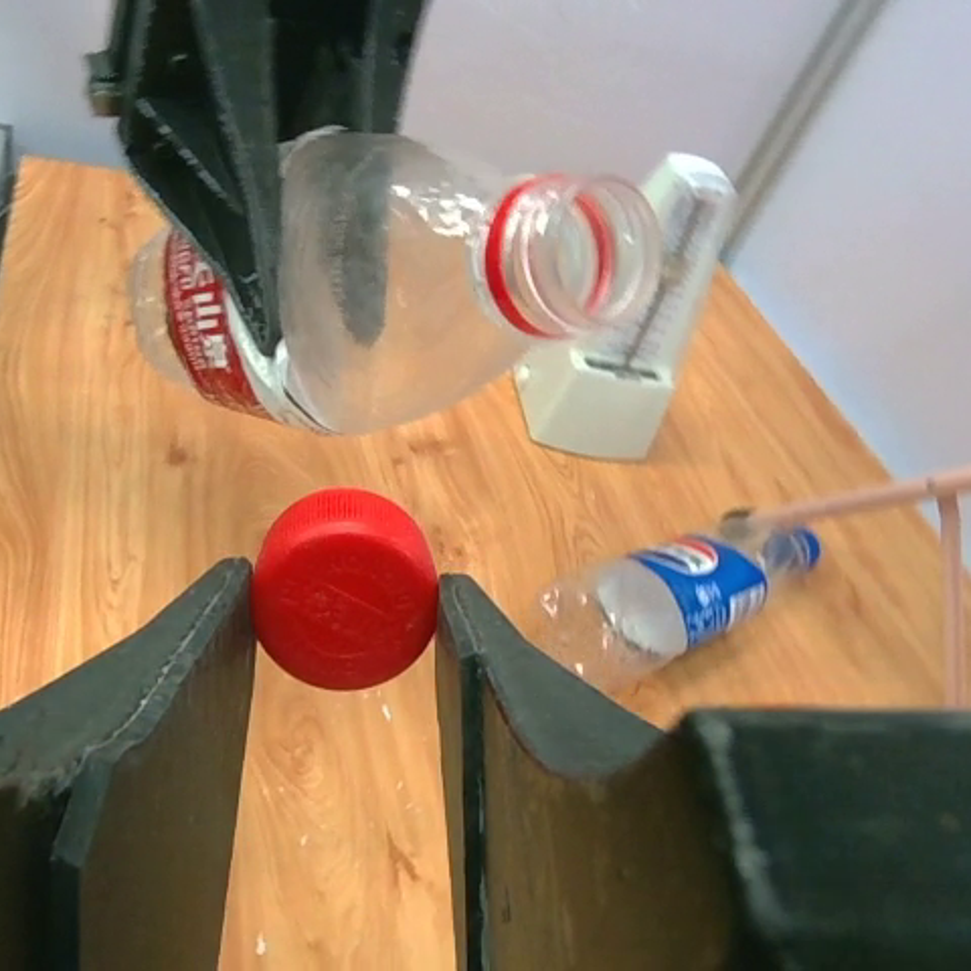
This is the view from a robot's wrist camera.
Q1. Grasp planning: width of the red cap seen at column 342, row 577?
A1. 2.9 centimetres

